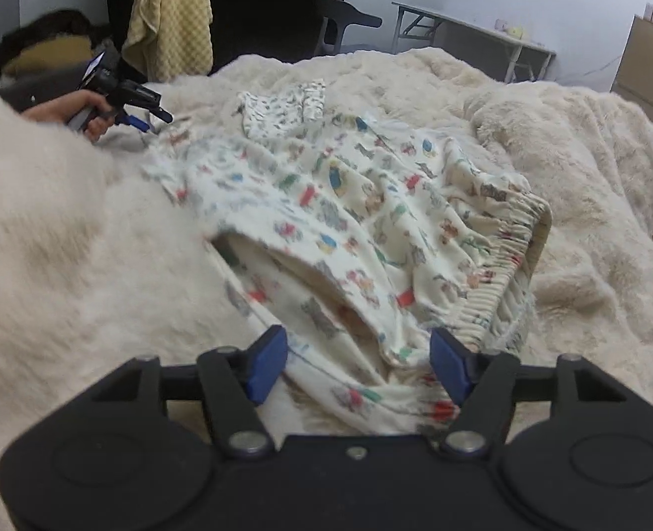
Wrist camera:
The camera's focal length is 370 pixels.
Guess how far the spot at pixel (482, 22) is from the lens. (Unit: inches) 70.9 in or so.
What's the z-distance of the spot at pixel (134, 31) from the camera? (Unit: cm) It's 106.6 cm away.
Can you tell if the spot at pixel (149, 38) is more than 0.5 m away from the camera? Yes
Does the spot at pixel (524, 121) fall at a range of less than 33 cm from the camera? No
